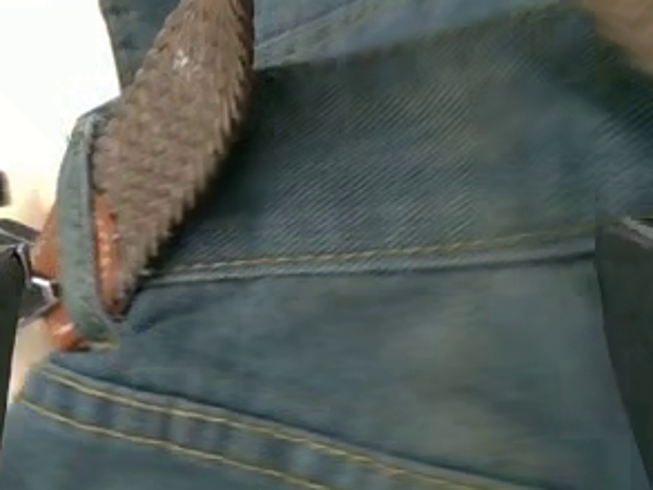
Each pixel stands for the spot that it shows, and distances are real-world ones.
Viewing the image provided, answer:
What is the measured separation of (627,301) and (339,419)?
0.192 ft

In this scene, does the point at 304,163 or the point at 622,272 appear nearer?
the point at 622,272

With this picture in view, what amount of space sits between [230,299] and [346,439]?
0.125ft

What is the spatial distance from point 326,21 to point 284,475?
90mm

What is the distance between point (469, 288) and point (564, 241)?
1.7 centimetres

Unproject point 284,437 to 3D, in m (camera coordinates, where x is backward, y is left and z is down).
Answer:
(-0.146, 0.007, 0.031)

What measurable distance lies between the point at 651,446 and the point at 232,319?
8.6 cm

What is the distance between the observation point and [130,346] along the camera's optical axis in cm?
17.7

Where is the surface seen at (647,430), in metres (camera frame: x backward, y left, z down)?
(-0.093, -0.033, 0.019)

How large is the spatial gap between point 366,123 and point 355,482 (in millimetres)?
58

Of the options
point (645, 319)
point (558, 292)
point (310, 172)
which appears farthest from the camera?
point (310, 172)

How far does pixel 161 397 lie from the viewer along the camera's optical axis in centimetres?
16.6

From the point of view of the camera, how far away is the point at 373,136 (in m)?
0.14

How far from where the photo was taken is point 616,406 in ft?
0.37

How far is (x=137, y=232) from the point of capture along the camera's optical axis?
179mm

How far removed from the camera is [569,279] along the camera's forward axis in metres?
0.12

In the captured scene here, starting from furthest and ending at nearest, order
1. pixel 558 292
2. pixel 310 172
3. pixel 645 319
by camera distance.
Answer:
pixel 310 172, pixel 558 292, pixel 645 319

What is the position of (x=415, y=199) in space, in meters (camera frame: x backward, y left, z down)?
(-0.137, -0.014, -0.007)

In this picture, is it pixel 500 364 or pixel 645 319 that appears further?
pixel 500 364

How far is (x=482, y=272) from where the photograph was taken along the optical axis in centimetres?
13.1

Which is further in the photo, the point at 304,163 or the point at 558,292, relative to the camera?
the point at 304,163

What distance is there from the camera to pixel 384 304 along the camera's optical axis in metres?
0.14

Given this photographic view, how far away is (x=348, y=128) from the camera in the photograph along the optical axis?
0.15m
